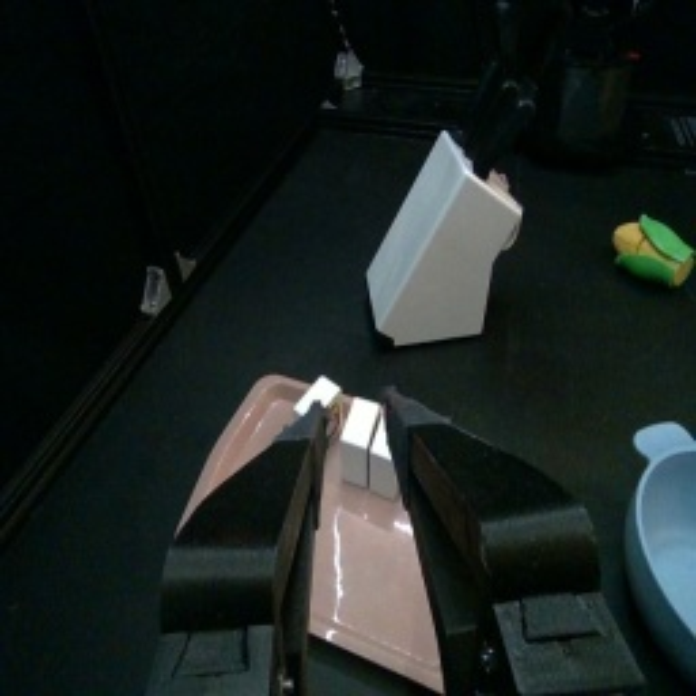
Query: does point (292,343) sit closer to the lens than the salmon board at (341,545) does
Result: no
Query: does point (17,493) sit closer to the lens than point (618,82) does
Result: yes
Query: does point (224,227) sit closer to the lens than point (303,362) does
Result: no
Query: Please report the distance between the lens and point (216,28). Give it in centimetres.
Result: About 52.1 cm from the camera.
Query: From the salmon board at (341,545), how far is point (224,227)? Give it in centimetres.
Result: Best guess: 37.2 cm.
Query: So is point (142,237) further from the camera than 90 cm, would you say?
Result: no
